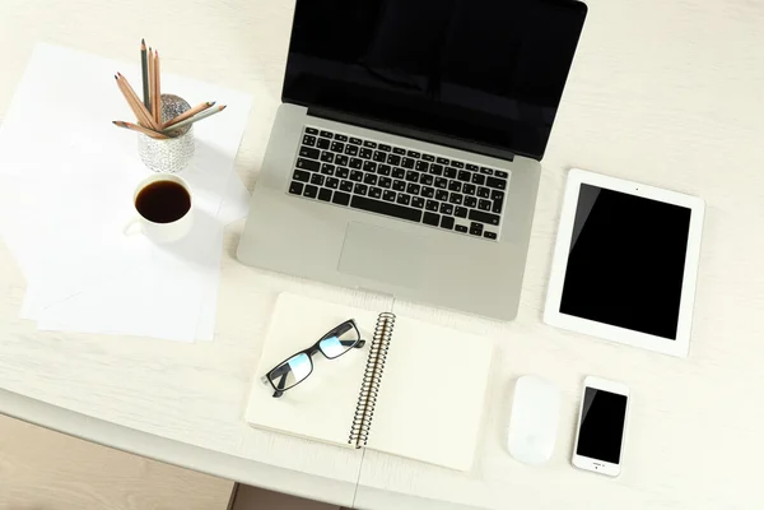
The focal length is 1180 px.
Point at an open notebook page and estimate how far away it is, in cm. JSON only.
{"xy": [326, 379], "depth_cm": 150.7}
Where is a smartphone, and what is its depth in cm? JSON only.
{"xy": [601, 426], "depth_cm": 151.2}
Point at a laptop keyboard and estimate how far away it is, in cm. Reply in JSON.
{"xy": [399, 182], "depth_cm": 159.8}
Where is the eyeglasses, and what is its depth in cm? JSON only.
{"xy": [306, 361], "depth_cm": 150.1}
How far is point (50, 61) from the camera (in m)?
1.636
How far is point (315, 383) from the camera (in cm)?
150.4
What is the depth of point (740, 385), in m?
1.554
